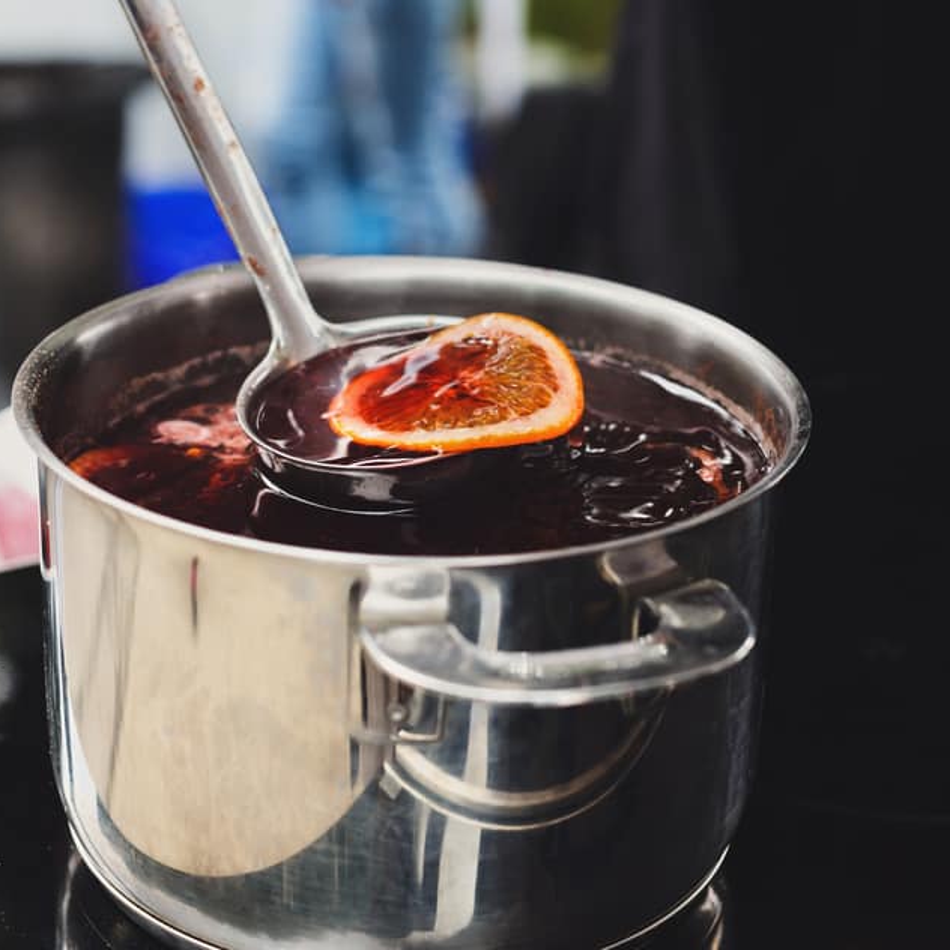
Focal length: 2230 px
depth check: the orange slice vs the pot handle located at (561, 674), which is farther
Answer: The orange slice
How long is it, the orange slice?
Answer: Roughly 8.0 cm
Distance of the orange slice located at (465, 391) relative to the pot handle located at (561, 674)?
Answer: Roughly 16.9 cm
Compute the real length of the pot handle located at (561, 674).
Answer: Roughly 9.7 cm
